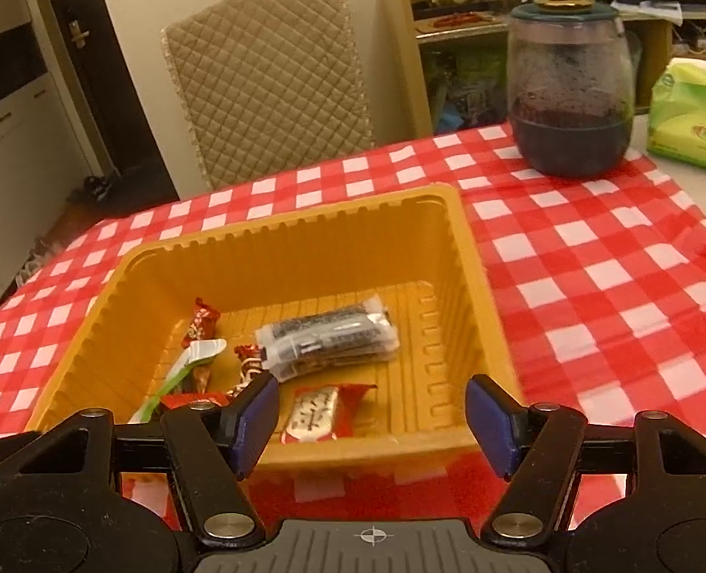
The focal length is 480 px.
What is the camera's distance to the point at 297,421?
25.5 centimetres

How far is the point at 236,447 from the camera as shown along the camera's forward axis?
0.298 feet

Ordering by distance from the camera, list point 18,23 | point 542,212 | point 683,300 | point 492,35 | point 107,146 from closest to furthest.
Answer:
point 683,300 < point 542,212 < point 492,35 < point 18,23 < point 107,146

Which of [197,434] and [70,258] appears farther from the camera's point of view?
[70,258]

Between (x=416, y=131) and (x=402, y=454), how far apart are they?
3.229 ft

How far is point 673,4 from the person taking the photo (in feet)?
2.639

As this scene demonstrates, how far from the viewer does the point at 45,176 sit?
92.65 inches

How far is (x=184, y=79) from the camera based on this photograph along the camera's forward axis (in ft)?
3.244

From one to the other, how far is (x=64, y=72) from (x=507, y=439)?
3273 mm

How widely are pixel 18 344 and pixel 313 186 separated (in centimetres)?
36.7

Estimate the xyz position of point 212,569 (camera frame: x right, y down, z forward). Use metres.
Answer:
(-0.017, 0.034, 0.050)

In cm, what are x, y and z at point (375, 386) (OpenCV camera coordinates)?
(1.3, 5.8, 28.0)

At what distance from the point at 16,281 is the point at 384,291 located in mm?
2373

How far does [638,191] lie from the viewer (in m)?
0.382

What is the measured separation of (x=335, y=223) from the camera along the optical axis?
351 mm

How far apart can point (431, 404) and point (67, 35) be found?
325.8cm

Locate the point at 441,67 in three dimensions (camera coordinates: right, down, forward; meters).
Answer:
(0.229, -0.576, 1.192)

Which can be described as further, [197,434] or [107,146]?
[107,146]

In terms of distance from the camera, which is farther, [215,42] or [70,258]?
[215,42]

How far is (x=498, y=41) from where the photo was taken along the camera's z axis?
1.166 metres

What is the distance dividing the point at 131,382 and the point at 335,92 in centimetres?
88.6

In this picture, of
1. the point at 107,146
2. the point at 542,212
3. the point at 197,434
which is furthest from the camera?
the point at 107,146

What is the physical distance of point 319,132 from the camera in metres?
1.090
